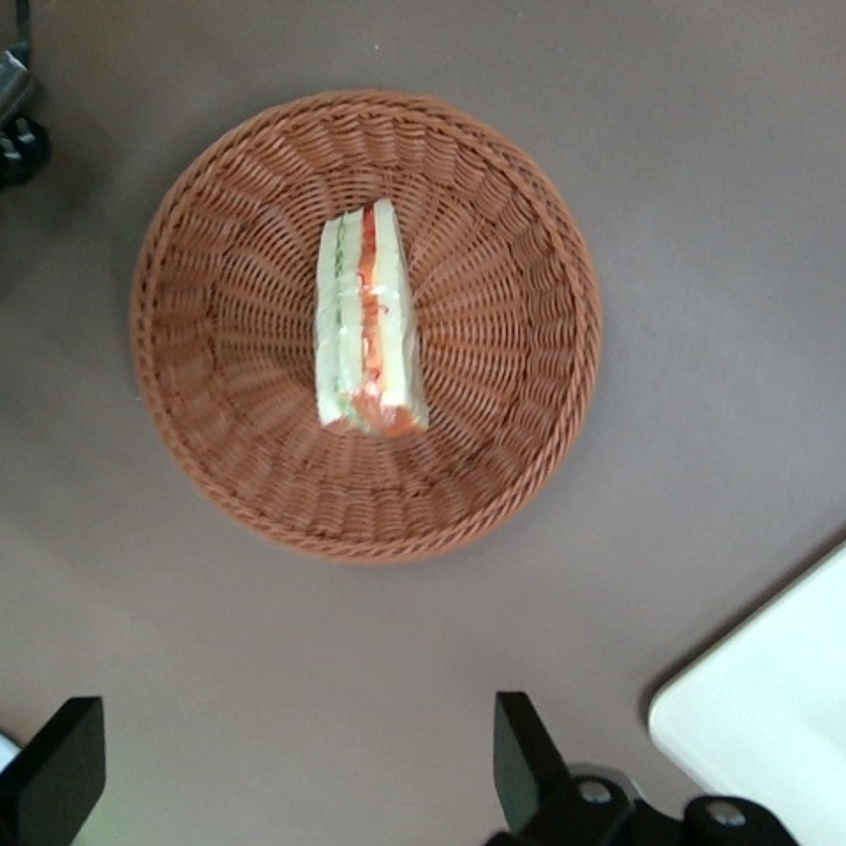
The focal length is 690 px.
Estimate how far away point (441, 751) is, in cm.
56.1
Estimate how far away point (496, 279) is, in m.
0.445
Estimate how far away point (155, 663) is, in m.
0.560
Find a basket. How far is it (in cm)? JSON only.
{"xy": [503, 277], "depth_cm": 44.5}
